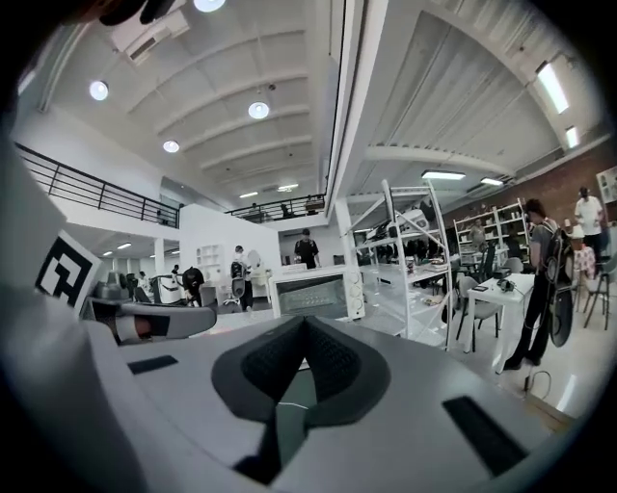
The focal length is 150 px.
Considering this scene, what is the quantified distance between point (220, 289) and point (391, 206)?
443.2 centimetres

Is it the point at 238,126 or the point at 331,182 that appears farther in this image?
the point at 238,126

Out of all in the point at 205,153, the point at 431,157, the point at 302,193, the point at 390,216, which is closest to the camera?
the point at 390,216

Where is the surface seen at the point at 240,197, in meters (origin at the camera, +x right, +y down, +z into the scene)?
(-3.191, -2.272, 6.427)

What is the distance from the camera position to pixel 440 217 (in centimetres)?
116.5

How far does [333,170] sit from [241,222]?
2849 mm

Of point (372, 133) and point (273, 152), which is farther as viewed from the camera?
point (273, 152)

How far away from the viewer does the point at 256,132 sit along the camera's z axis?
155.00 inches

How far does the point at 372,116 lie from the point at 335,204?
215.5 centimetres

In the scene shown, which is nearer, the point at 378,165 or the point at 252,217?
the point at 378,165

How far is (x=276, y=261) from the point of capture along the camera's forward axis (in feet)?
12.87

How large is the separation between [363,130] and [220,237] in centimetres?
416.2

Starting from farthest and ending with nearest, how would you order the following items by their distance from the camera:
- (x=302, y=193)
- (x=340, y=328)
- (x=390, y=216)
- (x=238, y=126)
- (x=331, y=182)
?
(x=302, y=193)
(x=238, y=126)
(x=331, y=182)
(x=390, y=216)
(x=340, y=328)

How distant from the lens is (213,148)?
4141 mm

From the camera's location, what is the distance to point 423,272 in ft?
4.01

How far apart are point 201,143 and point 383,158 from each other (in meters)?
5.66

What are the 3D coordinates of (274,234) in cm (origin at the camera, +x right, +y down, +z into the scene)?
(-93.3, -30.6, 404.0)

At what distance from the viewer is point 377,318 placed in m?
0.60

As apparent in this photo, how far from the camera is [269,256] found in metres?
3.91

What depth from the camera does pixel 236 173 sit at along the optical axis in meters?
5.67

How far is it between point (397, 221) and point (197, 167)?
23.181 feet

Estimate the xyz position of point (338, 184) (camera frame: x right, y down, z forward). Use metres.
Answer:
(0.602, -1.165, 2.624)

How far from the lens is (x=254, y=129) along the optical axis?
3.80 meters
